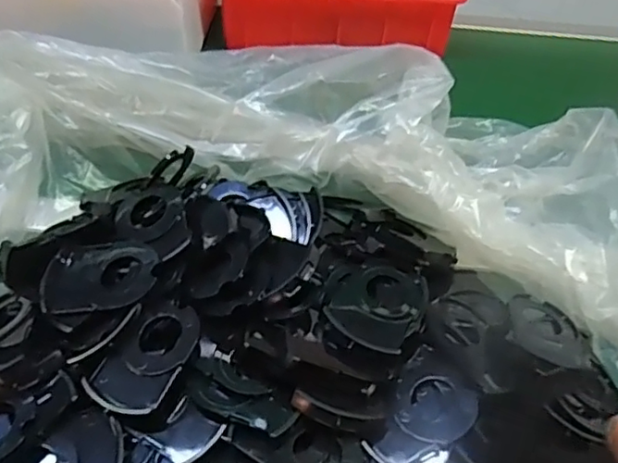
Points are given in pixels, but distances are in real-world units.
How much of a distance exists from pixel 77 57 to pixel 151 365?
25.8 centimetres

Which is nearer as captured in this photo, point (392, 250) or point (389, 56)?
point (392, 250)

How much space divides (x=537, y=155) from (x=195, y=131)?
300mm

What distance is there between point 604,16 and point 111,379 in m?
1.127

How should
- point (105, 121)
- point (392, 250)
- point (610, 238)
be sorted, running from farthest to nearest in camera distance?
point (105, 121) > point (392, 250) > point (610, 238)

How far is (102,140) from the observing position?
55.2 centimetres

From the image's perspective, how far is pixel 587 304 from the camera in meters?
0.431

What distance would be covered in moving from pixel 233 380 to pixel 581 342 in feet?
0.815

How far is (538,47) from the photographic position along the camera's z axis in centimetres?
78.7

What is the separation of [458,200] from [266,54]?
243 mm

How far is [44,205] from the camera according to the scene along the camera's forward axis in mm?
510

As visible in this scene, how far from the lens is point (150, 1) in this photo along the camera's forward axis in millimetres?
609

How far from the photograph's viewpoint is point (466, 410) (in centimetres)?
37.7

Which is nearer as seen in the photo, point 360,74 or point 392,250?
point 392,250

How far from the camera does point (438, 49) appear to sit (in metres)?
0.727

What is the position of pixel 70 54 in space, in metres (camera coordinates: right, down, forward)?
(-0.191, -0.142, 0.481)

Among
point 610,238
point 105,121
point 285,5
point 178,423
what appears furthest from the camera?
point 285,5

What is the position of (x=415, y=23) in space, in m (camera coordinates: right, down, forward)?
(0.127, -0.247, 0.711)

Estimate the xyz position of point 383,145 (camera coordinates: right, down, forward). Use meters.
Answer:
(0.059, -0.068, 0.473)

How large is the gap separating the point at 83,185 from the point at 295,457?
0.311 meters

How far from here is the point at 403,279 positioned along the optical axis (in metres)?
0.441

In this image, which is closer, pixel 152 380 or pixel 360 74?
pixel 152 380

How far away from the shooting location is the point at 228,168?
0.522m
